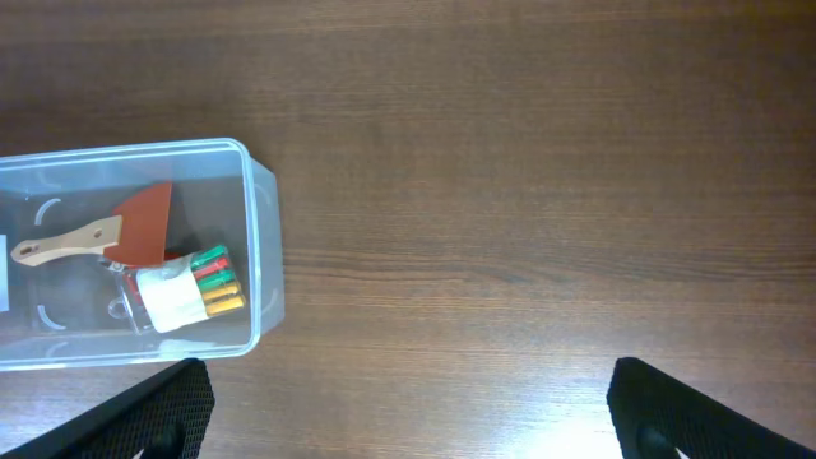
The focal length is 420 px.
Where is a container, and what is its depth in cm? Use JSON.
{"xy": [64, 186], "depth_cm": 45.8}
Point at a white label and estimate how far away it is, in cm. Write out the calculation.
Position in the image: (168, 287)
Endpoints: (163, 266), (180, 325)
Size in pixels = sqrt((180 - 163)^2 + (325 - 266)^2) = 61 px
Real size: about 6.2 cm
Depth = focal length * real size / size in pixels = 420 * 6.2 / 61 = 42.7 cm
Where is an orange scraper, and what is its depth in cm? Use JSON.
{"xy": [125, 236], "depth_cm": 42.6}
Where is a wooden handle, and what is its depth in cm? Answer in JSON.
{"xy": [86, 241], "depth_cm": 42.8}
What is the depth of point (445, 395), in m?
0.428
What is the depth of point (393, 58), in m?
0.452
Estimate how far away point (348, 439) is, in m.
0.431
